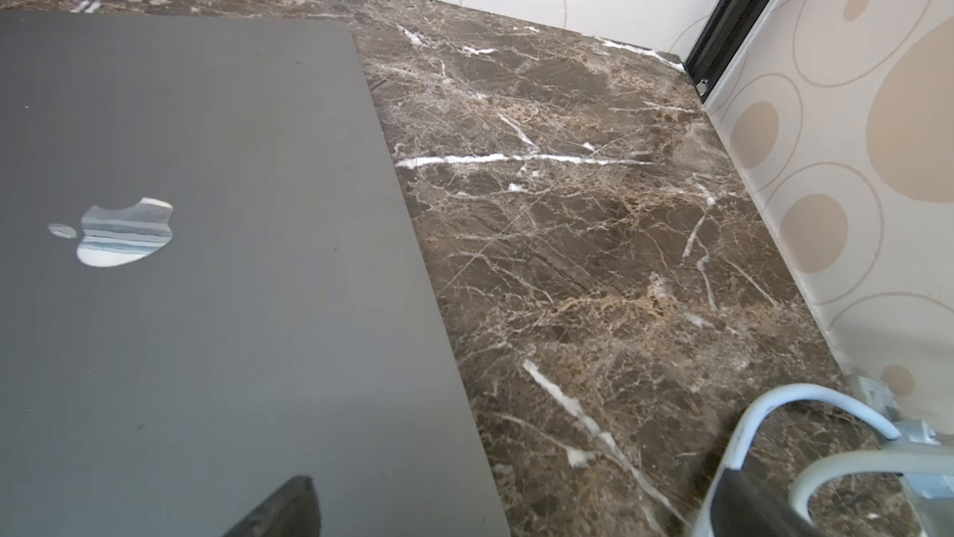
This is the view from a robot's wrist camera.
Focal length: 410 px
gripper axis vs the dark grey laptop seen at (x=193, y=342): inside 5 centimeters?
No.
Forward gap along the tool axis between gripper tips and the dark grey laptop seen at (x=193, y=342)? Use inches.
The approach-axis offset between the TCP and the dark grey laptop seen at (x=193, y=342) is 2.1 inches.
